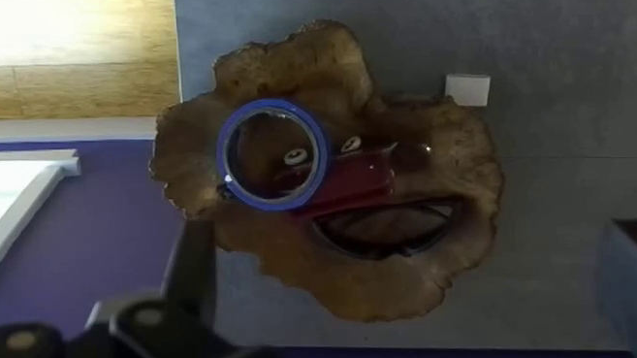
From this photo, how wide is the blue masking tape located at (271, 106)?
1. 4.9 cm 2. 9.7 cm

2

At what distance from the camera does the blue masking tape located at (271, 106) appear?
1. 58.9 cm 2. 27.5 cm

1

